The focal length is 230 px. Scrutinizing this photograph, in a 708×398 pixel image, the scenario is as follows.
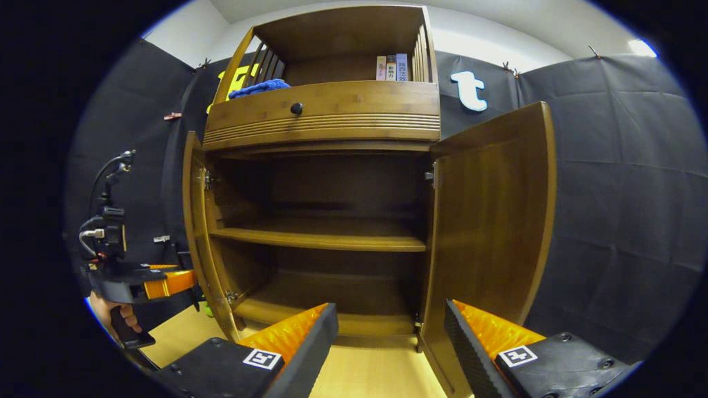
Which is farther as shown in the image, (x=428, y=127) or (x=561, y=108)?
(x=561, y=108)

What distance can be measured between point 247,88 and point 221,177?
285mm

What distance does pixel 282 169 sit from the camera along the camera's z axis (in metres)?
0.844

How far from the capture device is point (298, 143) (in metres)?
0.437

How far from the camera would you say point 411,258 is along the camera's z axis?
80.6cm

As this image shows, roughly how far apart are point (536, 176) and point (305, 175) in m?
0.782

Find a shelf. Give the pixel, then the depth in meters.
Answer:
(319, 237), 0.512 meters

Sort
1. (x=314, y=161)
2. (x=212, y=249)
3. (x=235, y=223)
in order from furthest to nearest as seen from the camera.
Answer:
(x=314, y=161), (x=235, y=223), (x=212, y=249)

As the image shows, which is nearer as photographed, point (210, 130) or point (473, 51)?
point (210, 130)

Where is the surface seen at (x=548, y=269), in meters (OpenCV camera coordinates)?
(0.911, 0.381, 0.691)

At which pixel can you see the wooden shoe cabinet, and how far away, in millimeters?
(325, 119), 417 millimeters

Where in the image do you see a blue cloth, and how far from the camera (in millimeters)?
(259,88), 475 millimeters

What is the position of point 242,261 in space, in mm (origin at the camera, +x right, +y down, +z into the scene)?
(-380, 226, 644)

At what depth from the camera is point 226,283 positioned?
53.0 centimetres

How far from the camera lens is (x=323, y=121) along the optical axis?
1.370 ft

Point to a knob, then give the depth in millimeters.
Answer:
(296, 109), 407 millimeters

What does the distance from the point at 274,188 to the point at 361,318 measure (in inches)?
24.72

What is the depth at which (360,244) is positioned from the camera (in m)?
0.448

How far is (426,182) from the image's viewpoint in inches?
18.50

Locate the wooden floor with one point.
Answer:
(374,394)

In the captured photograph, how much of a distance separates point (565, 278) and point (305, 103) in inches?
47.99

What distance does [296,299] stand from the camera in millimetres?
657
